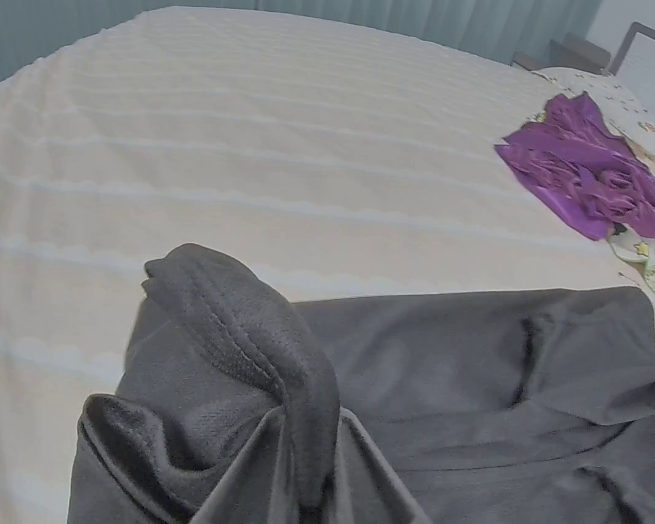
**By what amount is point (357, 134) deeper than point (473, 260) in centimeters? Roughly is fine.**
That's about 11 centimetres.

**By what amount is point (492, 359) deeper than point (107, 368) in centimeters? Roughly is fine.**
That's about 4 centimetres.

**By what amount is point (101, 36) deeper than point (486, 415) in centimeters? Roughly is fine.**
That's about 40 centimetres.

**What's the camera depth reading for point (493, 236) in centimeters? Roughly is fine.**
Roughly 30 centimetres.

